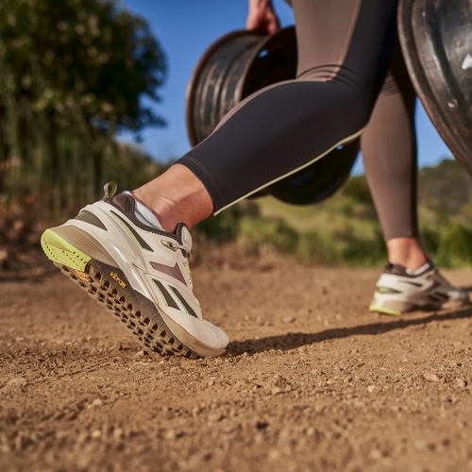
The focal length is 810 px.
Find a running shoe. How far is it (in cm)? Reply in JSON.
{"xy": [135, 275], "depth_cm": 97.3}
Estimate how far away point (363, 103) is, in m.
1.107
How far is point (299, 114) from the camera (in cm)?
104.8
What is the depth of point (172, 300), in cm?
98.8
